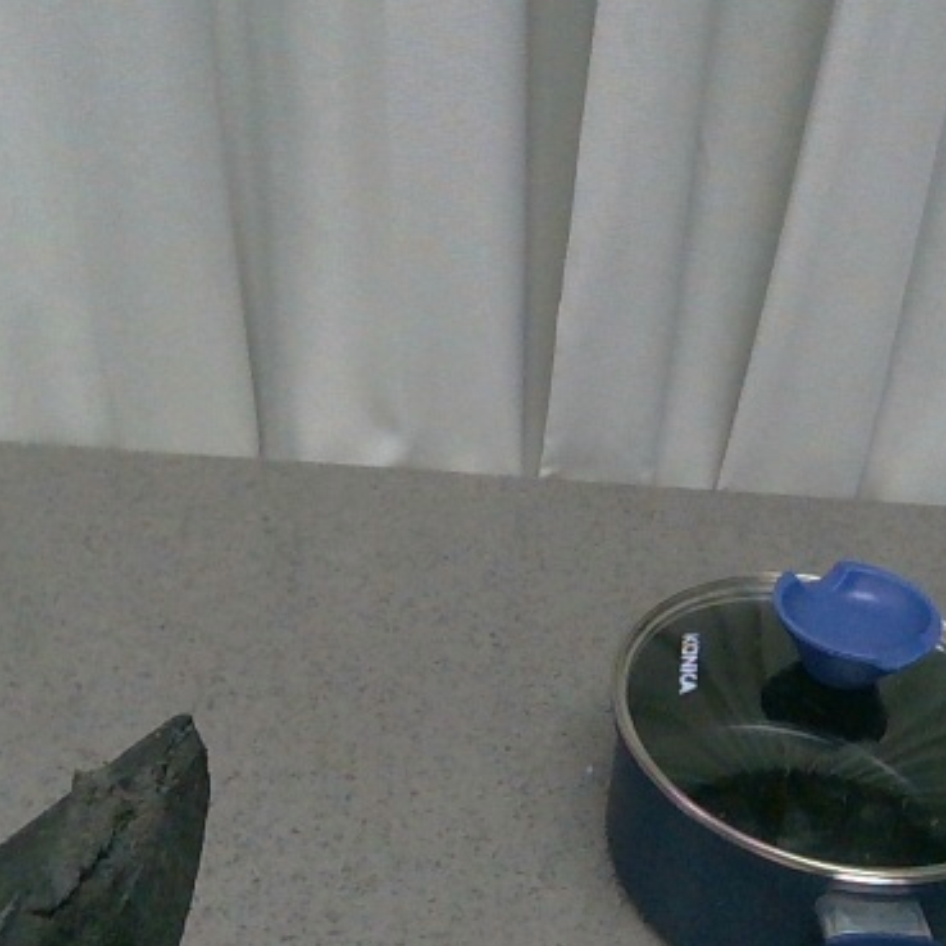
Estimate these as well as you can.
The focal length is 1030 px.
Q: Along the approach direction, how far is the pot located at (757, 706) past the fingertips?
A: Around 24.0 cm forward.
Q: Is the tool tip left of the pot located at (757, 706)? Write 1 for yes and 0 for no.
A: 1
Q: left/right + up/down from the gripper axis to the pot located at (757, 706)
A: It's 7.8 cm right and 18.0 cm down.
